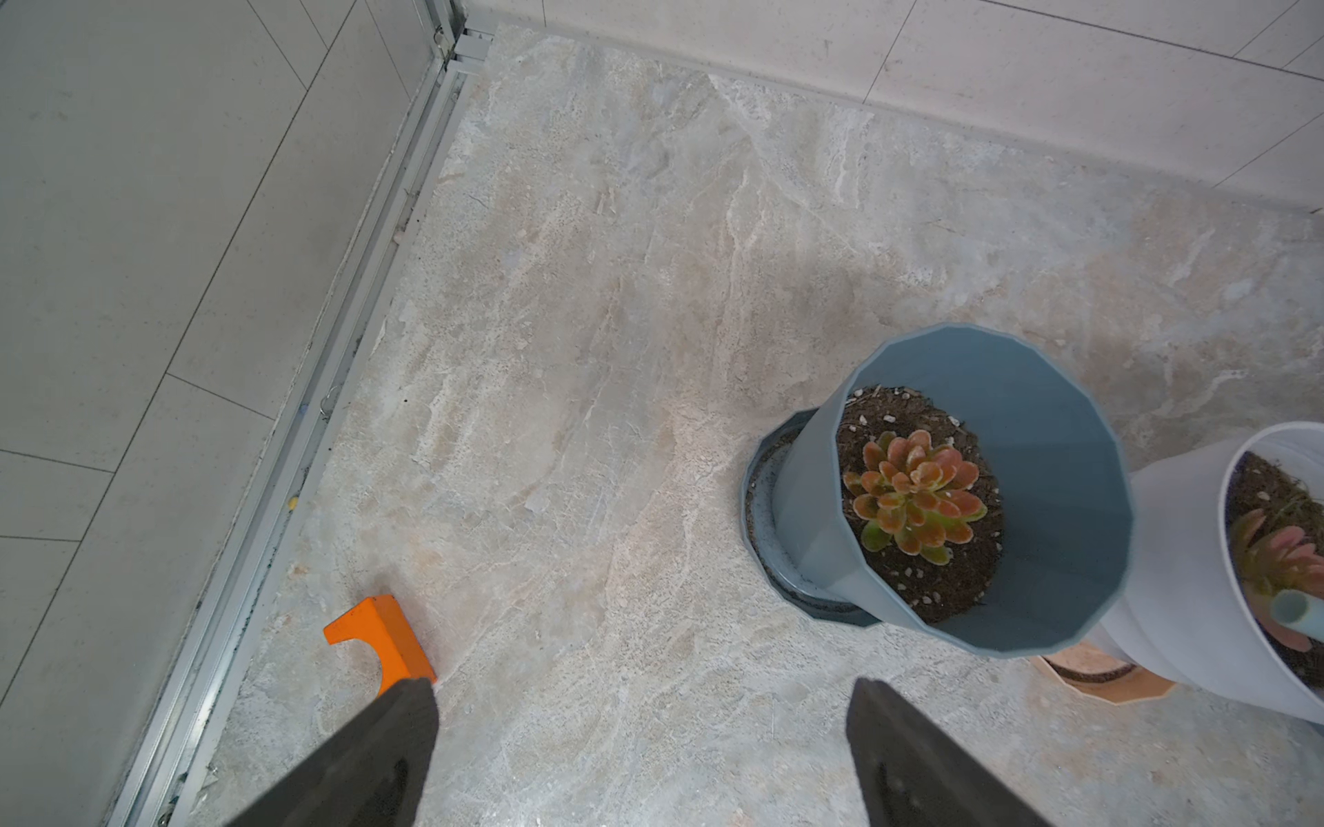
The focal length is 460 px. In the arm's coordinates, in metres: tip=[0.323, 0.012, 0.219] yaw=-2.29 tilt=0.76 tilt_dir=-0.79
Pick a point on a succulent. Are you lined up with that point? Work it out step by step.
Succulent: pixel (917, 504)
Going straight down, the gripper lands at: (621, 615)
Error right in the picture ≈ 0.145 m
Error up in the picture ≈ 0.055 m
Picture right, in the arm's axes = (cos(yaw), sin(yaw)) = (cos(-2.29), sin(-2.29)) = (-0.659, -0.752)
Picture up, in the arm's axes = (-sin(yaw), cos(yaw)) = (0.752, -0.659)
Move = error right × picture right + error up × picture up = 0.145 × (-0.659, -0.752) + 0.055 × (0.752, -0.659) = (-0.054, -0.145) m
Goal = tip + move = (0.323, 0.012) + (-0.054, -0.145) = (0.269, -0.133) m
Distance to move = √((-0.054)² + (-0.145)²) = 0.155 m
Lined up (within 0.02 m)? 0.155 ≥ 0.02, so no
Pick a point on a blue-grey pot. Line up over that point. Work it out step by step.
Blue-grey pot: pixel (1050, 449)
Going straight down, the gripper lands at: (621, 615)
Error right in the picture ≈ 0.217 m
Error up in the picture ≈ 0.081 m
Picture right, in the arm's axes = (cos(yaw), sin(yaw)) = (cos(-2.29), sin(-2.29)) = (-0.659, -0.752)
Picture up, in the arm's axes = (-sin(yaw), cos(yaw)) = (0.752, -0.659)
Move = error right × picture right + error up × picture up = 0.217 × (-0.659, -0.752) + 0.081 × (0.752, -0.659) = (-0.082, -0.217) m
Goal = tip + move = (0.323, 0.012) + (-0.082, -0.217) = (0.241, -0.205) m
Distance to move = √((-0.082)² + (-0.217)²) = 0.232 m
Lined up to begin with (within 0.02 m)? 0.232 ≥ 0.02, so no
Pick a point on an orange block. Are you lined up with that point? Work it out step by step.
Orange block: pixel (374, 624)
Going straight down, the gripper lands at: (621, 615)
Error right in the picture ≈ -0.139 m
Error up in the picture ≈ -0.001 m
Picture right, in the arm's axes = (cos(yaw), sin(yaw)) = (cos(-2.29), sin(-2.29)) = (-0.659, -0.752)
Picture up, in the arm's axes = (-sin(yaw), cos(yaw)) = (0.752, -0.659)
Move = error right × picture right + error up × picture up = -0.139 × (-0.659, -0.752) + (-0.001) × (0.752, -0.659) = (0.091, 0.105) m
Goal = tip + move = (0.323, 0.012) + (0.091, 0.105) = (0.414, 0.117) m
Distance to move = √(0.091² + 0.105²) = 0.139 m
Lined up (within 0.02 m)? 0.139 ≥ 0.02, so no
